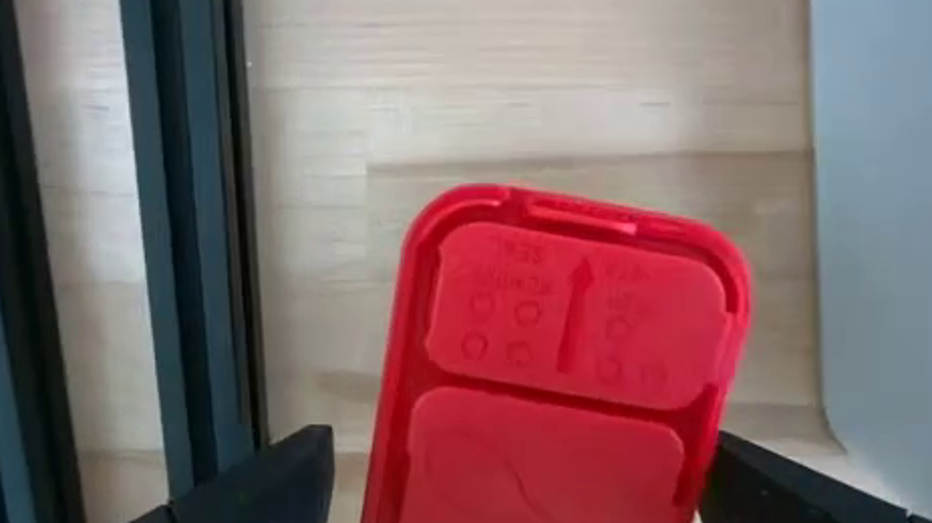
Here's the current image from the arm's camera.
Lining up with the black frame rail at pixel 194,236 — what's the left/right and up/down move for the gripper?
left 6.9 cm; up 2.7 cm
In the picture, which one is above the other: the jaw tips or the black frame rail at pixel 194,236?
the black frame rail at pixel 194,236
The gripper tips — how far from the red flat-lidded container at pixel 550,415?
about 1.9 cm
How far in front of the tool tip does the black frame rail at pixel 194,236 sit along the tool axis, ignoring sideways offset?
about 5.3 cm
